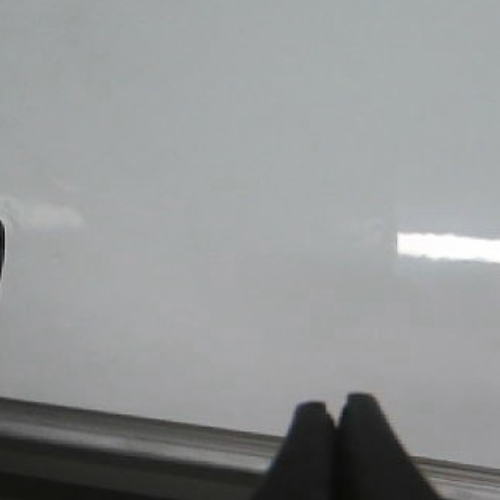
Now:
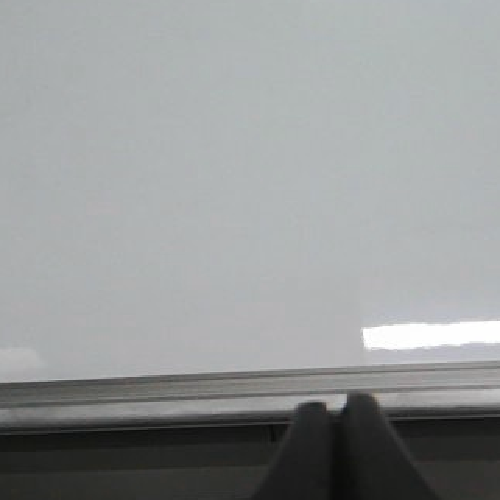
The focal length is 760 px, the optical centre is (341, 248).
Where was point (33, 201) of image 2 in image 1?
[155, 259]
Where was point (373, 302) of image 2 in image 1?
[444, 404]
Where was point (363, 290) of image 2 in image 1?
[438, 392]
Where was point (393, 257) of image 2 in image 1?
[468, 369]
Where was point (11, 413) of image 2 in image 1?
[125, 443]
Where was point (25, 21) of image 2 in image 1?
[160, 88]
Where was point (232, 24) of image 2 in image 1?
[351, 126]
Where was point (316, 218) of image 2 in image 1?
[405, 321]
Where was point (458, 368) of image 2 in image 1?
out of view
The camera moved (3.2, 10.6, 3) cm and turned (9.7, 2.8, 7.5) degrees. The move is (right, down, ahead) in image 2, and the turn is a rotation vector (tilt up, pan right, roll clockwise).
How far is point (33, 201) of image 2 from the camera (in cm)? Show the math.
In image 1: (155, 259)
Lens distortion: small
Corrected for the turn = (155, 259) rotated by (-9.7, -2.8, -7.5) degrees = (123, 418)
Shift in y = 418 - 201 = 217 px
Pixels from centre = 418 - 248 = 170 px
Depth = (focal length * move down - pixels from centre * move ahead) / shift = (760 * 10.6 - 170 * 3) / 217 = (8056 - 510) / 217 = 7546 / 217 = 34.8 cm
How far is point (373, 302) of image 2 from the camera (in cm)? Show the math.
In image 1: (444, 404)
Lens distortion: small
Corrected for the turn = (444, 404) rotated by (-9.7, -2.8, -7.5) degrees = (440, 529)
Shift in y = 529 - 302 = 227 px
Pixels from centre = 529 - 248 = 281 px
Depth = (focal length * move down - pixels from centre * move ahead) / shift = (760 * 10.6 - 281 * 3) / 227 = (8056 - 843) / 227 = 7213 / 227 = 31.8 cm
